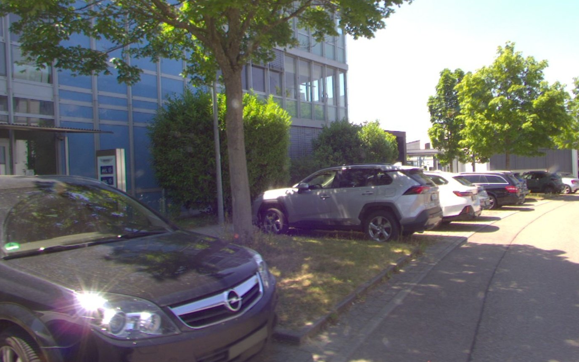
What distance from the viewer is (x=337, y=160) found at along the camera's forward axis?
1930 cm

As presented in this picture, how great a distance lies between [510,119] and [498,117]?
3.31 metres

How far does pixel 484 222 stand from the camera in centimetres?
1207

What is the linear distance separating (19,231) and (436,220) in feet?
22.8

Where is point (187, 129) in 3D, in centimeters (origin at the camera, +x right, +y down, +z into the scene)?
(-299, -147, 1256)

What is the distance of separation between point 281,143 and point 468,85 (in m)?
14.9

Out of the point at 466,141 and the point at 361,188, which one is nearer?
the point at 361,188

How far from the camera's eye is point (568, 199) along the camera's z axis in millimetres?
22284

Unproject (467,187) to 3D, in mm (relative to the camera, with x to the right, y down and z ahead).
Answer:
(4525, 169, 10125)

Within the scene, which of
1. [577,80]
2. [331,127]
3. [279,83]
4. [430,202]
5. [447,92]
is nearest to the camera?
[430,202]

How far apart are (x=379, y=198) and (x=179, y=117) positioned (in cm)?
680

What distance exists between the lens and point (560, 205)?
60.7 ft

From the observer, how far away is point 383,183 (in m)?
8.83

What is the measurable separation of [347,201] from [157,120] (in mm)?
7756

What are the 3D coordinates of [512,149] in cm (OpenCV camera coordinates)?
(1256, -170, 2213)

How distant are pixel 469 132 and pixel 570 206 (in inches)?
264

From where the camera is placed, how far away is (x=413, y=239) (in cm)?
920

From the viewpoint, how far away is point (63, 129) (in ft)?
36.8

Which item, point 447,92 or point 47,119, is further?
point 447,92

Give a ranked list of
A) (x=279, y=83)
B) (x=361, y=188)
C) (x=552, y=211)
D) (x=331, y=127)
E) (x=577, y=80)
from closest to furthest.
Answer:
(x=361, y=188) < (x=552, y=211) < (x=279, y=83) < (x=331, y=127) < (x=577, y=80)

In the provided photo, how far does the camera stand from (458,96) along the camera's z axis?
27.9 metres

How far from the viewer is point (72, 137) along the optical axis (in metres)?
13.2

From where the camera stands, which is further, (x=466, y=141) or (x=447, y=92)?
(x=447, y=92)
